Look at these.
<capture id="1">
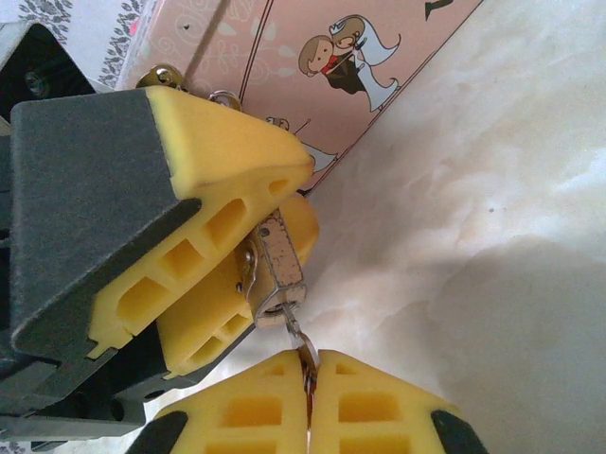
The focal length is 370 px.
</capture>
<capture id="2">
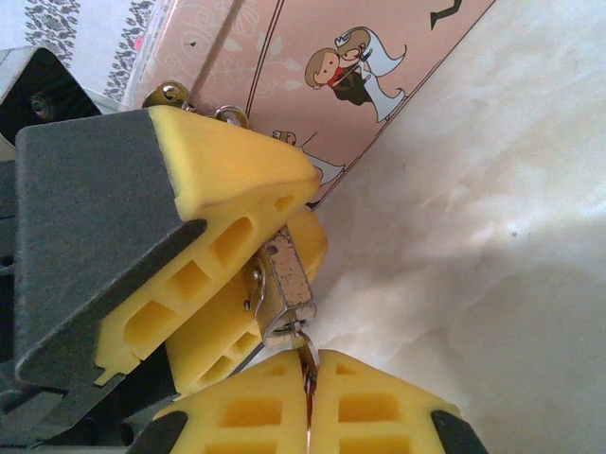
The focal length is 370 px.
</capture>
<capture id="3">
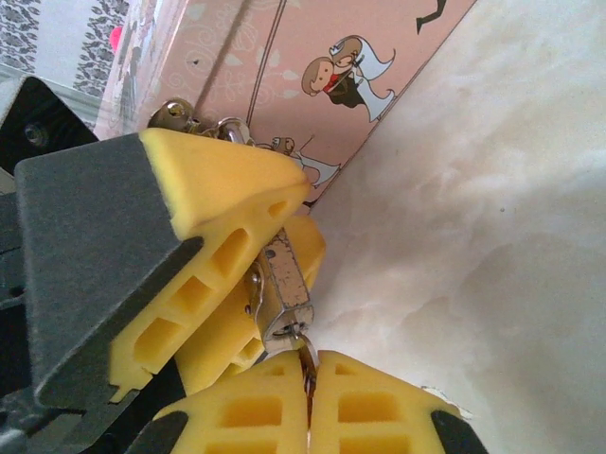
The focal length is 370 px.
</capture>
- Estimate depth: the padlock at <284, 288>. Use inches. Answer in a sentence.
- The estimated depth of the padlock at <284, 288> from the camera is 3.6 inches.
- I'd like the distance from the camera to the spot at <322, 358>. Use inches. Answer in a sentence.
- In this image, the depth of the spot at <322, 358> is roughly 3.3 inches.
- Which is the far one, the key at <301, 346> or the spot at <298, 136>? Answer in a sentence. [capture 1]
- Of the pair the key at <301, 346> and the spot at <298, 136>, the one farther out is the spot at <298, 136>.
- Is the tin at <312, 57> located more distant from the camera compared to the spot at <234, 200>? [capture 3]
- Yes
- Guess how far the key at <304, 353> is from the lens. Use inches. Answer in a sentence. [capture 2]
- The key at <304, 353> has a depth from the camera of 3.5 inches.
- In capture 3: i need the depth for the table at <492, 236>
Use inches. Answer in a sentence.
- The range from the camera to the table at <492, 236> is 4.2 inches.
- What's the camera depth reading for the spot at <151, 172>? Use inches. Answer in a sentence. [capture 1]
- In camera coordinates, the spot at <151, 172> has a depth of 2.8 inches.
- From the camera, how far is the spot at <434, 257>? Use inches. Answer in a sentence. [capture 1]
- The spot at <434, 257> is at a depth of 4.3 inches.
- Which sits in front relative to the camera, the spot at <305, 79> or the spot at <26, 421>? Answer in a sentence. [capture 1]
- In the comparison between the spot at <305, 79> and the spot at <26, 421>, the closer to the camera is the spot at <26, 421>.
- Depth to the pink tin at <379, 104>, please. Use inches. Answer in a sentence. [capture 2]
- The z-distance from the camera to the pink tin at <379, 104> is 5.5 inches.
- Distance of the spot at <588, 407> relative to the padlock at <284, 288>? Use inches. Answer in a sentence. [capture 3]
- Going straight from the padlock at <284, 288> to the spot at <588, 407> covers 2.9 inches.
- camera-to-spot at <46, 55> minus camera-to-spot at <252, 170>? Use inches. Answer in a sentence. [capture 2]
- Subtracting the depth of the spot at <252, 170> from that of the spot at <46, 55> gives 1.9 inches.
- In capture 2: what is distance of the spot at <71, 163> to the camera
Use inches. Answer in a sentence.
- Measured from the camera, the spot at <71, 163> is 3.1 inches away.
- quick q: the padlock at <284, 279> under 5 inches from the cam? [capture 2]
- Yes
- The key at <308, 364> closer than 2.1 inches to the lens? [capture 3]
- No
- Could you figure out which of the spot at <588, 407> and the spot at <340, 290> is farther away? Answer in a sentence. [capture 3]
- In terms of distance to the camera, between the spot at <588, 407> and the spot at <340, 290> the larger belongs to the spot at <340, 290>.
